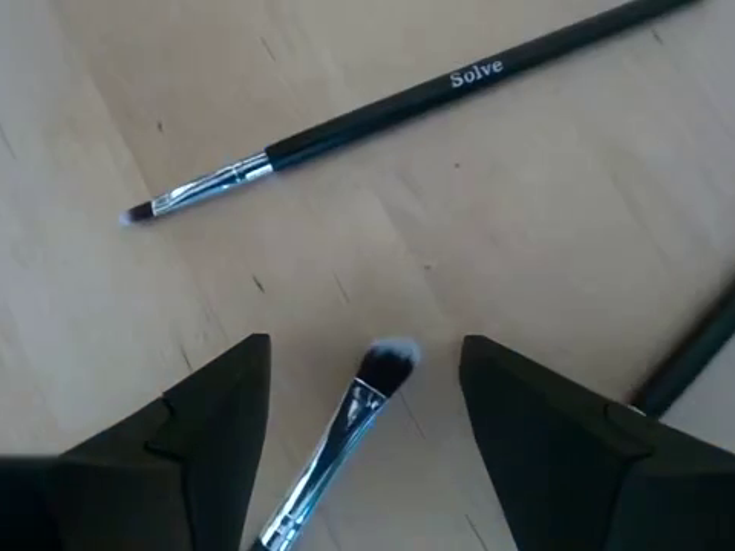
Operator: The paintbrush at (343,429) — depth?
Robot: about 4.2 inches
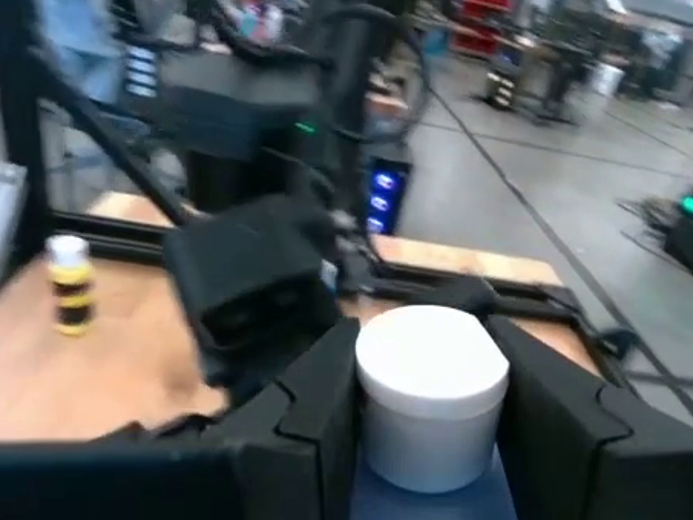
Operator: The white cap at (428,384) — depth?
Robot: about 3.2 inches
